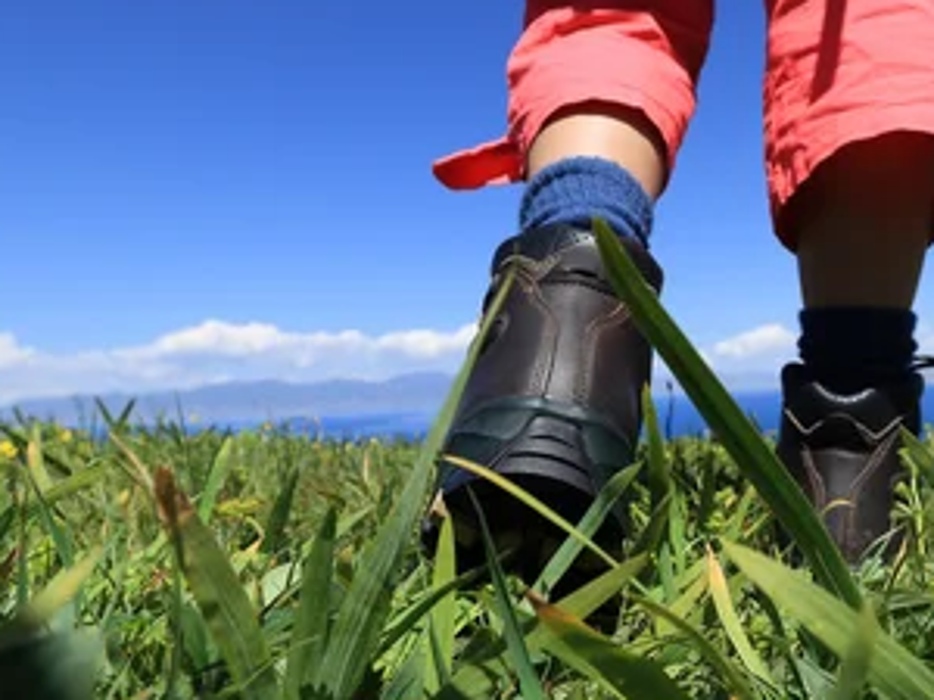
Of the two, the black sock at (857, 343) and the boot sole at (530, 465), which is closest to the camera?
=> The boot sole.
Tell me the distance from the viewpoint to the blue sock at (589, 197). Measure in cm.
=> Estimated at 57.9 cm.
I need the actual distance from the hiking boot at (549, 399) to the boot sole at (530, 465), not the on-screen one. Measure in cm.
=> I get 4.3 cm.
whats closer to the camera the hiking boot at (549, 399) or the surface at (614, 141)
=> The closer one is the hiking boot at (549, 399).
